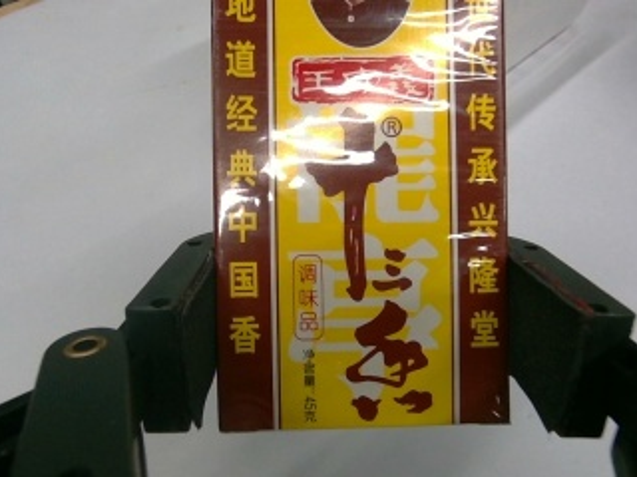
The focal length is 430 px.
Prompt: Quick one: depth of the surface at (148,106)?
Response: From the viewpoint of this photo, the surface at (148,106) is 27 cm away.

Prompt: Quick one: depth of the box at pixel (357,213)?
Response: From the viewpoint of this photo, the box at pixel (357,213) is 9 cm away.

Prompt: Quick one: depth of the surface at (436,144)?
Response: From the viewpoint of this photo, the surface at (436,144) is 9 cm away.

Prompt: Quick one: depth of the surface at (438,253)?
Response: From the viewpoint of this photo, the surface at (438,253) is 9 cm away.

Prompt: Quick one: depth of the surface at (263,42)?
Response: From the viewpoint of this photo, the surface at (263,42) is 9 cm away.

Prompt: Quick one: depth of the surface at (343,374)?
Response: From the viewpoint of this photo, the surface at (343,374) is 8 cm away.

